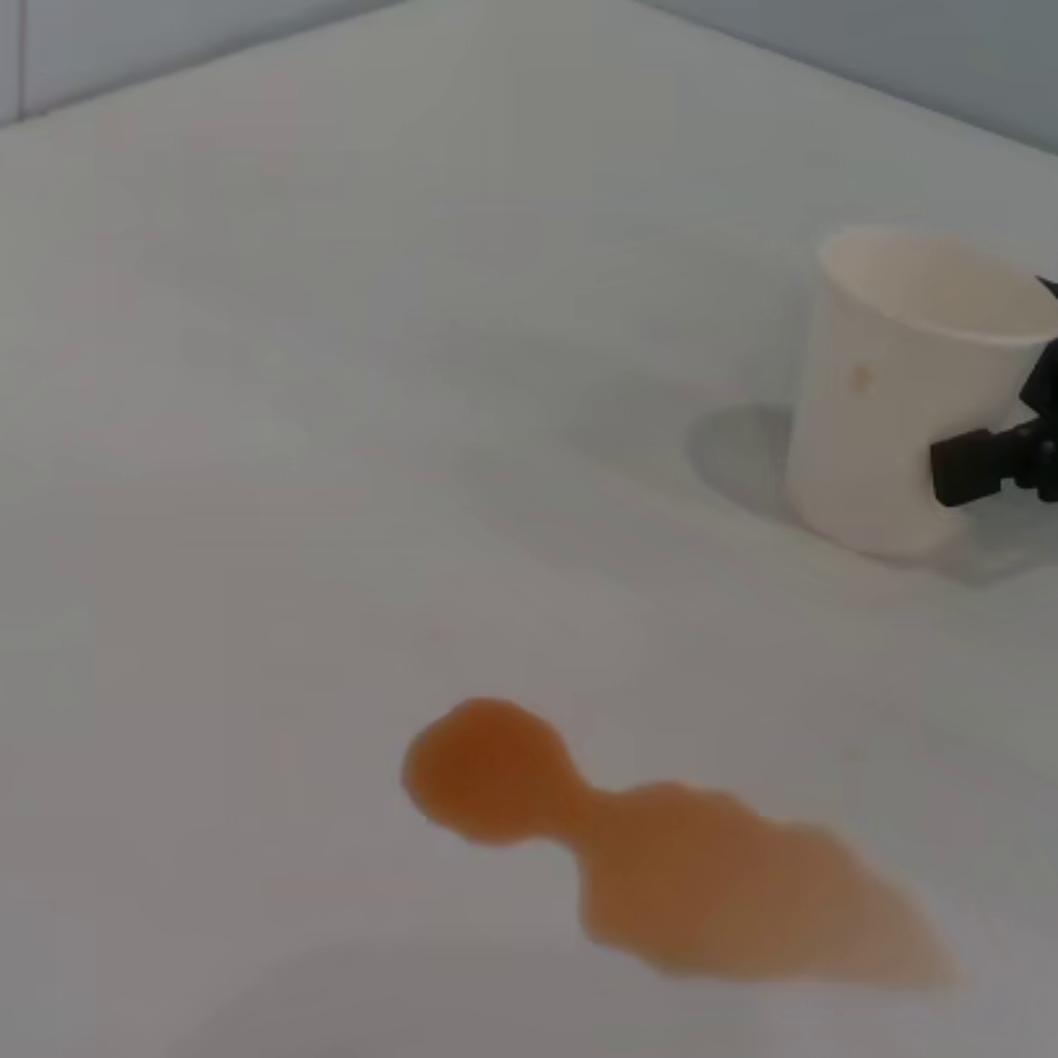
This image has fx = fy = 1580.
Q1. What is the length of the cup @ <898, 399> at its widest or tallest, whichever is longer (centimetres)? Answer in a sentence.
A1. The longest measurement of the cup @ <898, 399> is around 9.8 cm.

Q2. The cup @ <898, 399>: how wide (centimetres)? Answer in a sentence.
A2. The physical width of the cup @ <898, 399> comes out to 6.4 cm.

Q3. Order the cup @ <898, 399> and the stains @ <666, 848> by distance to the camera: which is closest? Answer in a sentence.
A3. Of the two, the cup @ <898, 399> and the stains @ <666, 848>, the one nearest the camera is the stains.

